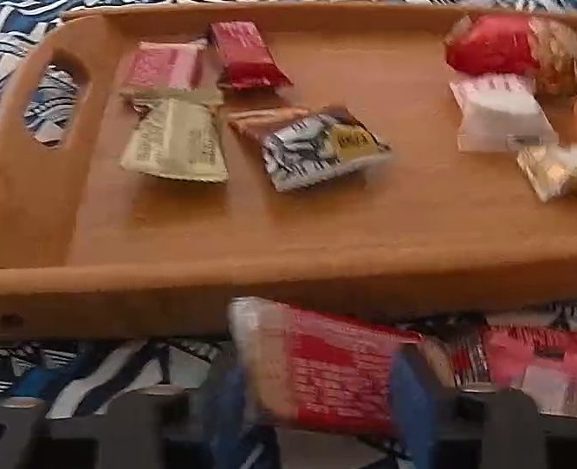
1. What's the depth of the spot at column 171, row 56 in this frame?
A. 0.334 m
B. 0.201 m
A
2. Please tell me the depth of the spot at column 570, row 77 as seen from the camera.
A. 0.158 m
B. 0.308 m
B
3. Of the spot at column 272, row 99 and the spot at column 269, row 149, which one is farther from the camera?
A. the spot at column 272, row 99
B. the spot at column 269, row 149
A
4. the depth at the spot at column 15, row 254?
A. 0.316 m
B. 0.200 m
B
